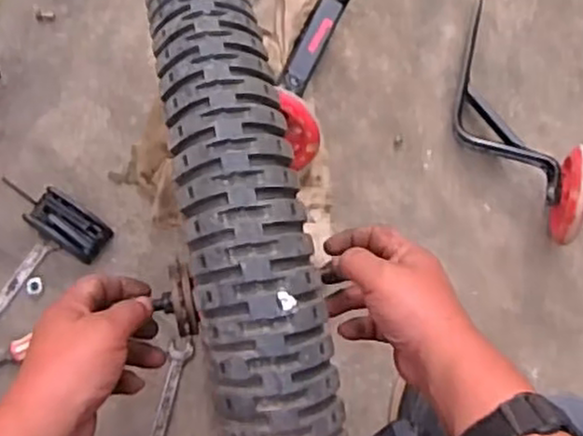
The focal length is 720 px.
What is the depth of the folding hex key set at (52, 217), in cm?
77.2
